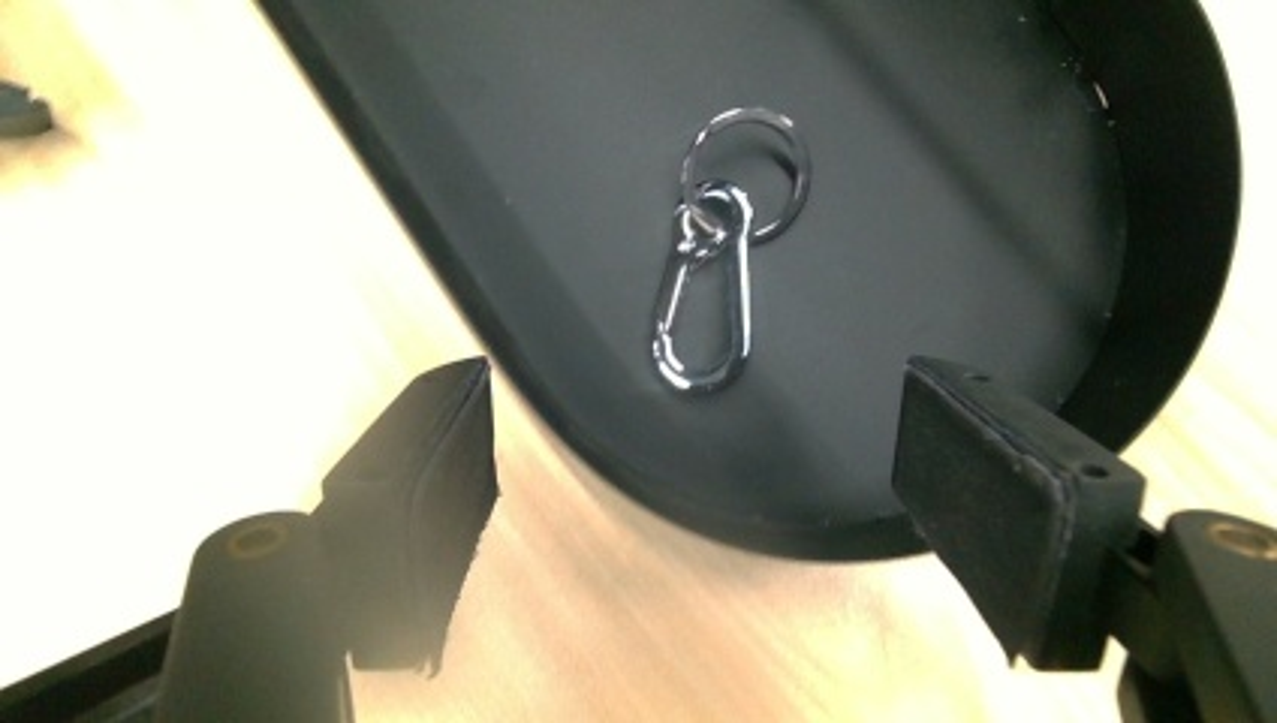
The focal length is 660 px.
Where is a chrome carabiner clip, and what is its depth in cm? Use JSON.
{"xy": [721, 200], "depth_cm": 15.8}
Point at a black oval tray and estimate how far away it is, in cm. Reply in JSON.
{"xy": [1007, 239], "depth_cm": 15.5}
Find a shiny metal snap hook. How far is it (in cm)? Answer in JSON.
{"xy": [739, 115], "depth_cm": 15.9}
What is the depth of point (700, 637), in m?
0.152
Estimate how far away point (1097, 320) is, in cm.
15.2
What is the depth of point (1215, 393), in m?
0.153
